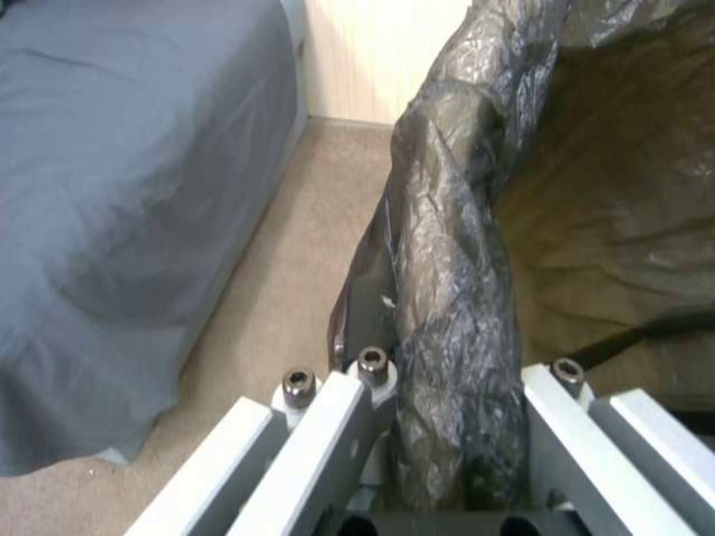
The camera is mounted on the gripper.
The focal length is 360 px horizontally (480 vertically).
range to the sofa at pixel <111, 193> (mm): 410
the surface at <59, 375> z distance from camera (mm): 354
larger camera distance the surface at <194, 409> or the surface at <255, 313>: surface at <255, 313>
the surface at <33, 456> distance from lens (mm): 373
